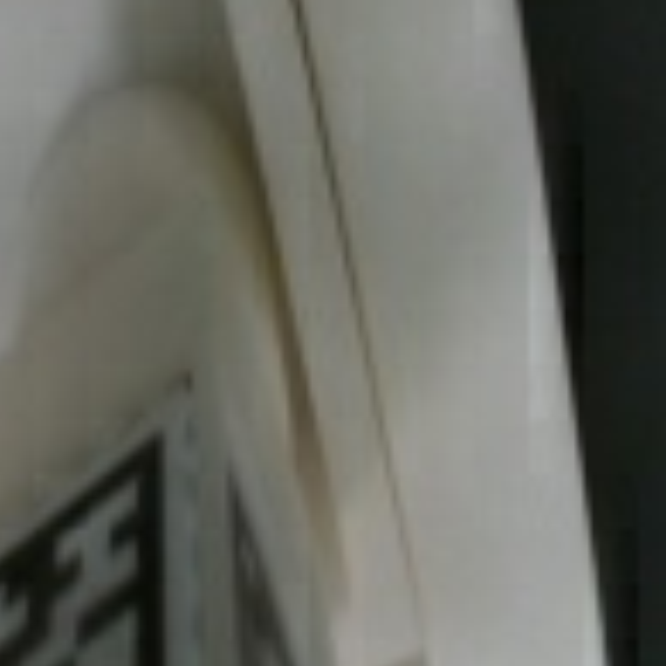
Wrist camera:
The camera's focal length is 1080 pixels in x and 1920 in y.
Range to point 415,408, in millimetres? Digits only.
123
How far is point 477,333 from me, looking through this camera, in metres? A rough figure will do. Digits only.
0.12
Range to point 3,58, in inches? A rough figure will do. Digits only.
5
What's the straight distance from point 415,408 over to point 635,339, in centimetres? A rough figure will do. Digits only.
5
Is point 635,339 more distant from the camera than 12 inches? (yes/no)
no
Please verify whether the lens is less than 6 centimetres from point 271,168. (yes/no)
no
